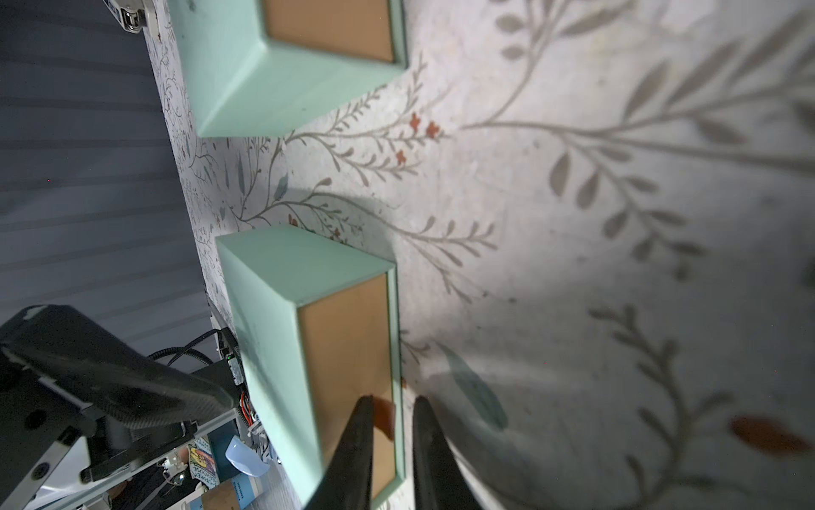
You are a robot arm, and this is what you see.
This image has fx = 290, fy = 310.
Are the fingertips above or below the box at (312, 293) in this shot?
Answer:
In the shot, the fingertips are below the box at (312, 293).
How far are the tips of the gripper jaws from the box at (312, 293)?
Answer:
4.9 centimetres away.
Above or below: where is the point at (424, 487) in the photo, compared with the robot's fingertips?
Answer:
In the photo, the point at (424, 487) is below the robot's fingertips.
